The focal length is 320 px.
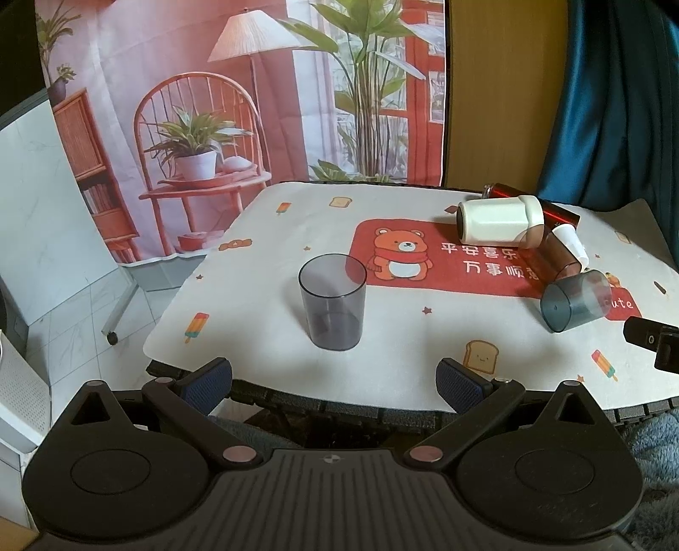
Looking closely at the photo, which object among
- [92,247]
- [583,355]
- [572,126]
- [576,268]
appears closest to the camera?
[583,355]

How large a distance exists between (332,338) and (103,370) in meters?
1.051

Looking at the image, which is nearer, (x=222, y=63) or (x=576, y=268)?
(x=576, y=268)

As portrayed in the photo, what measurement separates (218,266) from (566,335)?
517 millimetres

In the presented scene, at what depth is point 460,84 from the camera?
2.024 ft

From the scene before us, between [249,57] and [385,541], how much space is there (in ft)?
2.804

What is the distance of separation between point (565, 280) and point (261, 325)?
38.8cm

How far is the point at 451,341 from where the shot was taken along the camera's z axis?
13.56 inches

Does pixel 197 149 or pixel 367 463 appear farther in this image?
pixel 197 149

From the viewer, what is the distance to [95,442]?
52 mm

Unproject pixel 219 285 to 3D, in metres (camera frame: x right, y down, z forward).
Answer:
(-0.169, -0.002, 0.448)

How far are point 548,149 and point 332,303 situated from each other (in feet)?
1.967

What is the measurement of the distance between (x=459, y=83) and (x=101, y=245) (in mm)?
1609

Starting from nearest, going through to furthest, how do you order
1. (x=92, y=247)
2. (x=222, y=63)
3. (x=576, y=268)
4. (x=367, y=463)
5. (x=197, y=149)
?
(x=367, y=463), (x=576, y=268), (x=222, y=63), (x=197, y=149), (x=92, y=247)

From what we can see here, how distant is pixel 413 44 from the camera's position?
0.581 meters

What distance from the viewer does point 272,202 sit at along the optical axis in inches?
24.98

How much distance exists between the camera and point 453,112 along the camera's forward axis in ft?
2.242

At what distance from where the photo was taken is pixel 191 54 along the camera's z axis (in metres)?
0.580

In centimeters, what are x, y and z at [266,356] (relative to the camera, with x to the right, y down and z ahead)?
(-7.6, 8.0, 34.9)

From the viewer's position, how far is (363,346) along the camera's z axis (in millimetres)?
352

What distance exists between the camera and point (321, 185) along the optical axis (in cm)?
68.1

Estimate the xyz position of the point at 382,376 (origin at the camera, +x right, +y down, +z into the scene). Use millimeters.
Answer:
(52, 94, 322)

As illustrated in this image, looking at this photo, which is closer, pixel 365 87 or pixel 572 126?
pixel 572 126
